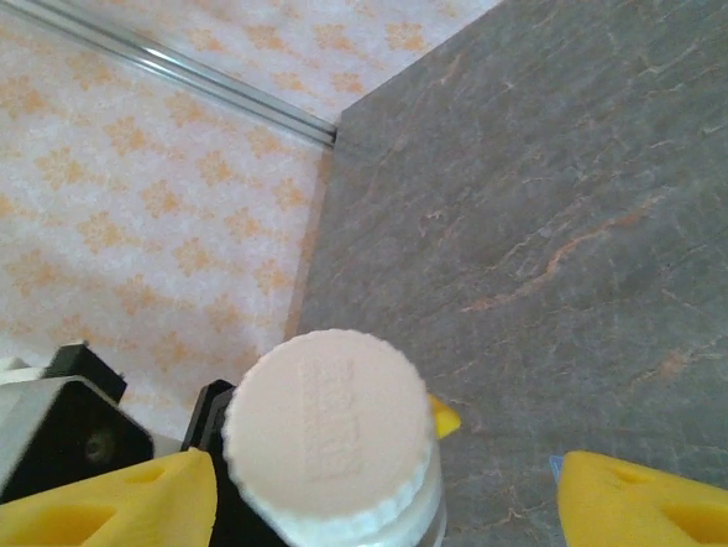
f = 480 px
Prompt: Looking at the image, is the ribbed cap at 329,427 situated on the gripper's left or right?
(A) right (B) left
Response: B

